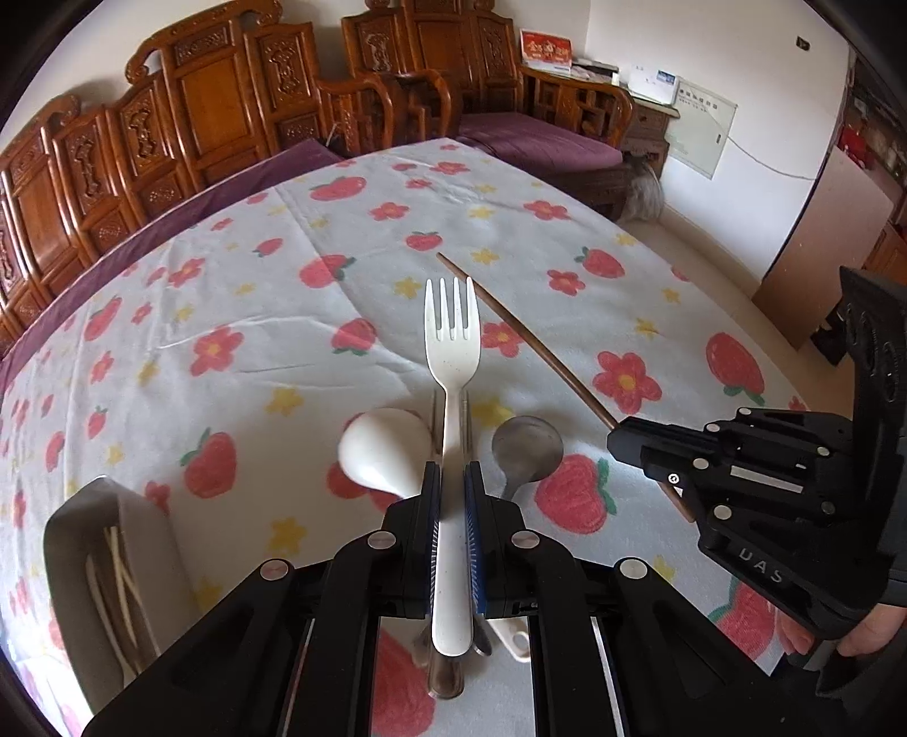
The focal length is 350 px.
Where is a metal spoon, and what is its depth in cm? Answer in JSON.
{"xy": [528, 445], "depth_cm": 20.4}
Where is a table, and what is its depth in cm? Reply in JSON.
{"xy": [227, 351], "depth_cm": 24.3}
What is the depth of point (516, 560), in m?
0.075
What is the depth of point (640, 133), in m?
0.974
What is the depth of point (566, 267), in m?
0.304
